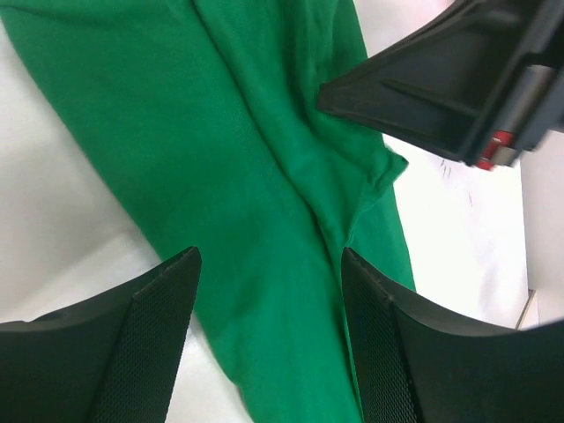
how far is the green cloth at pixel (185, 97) off the gripper centerline, left or right?
Answer: Left by 0.043 meters.
remaining gripper advance to the green cloth?
Answer: 0.072 meters.
